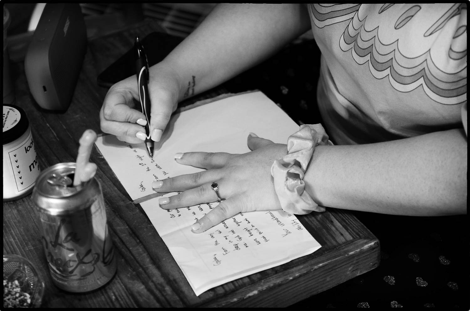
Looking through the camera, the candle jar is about 27.4 inches away.
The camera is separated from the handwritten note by 27.3 inches.
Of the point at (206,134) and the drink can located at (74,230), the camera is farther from the point at (206,134).
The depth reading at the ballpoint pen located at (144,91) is 32.4 inches.
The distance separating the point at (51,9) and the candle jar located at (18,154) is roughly 11.0 inches.
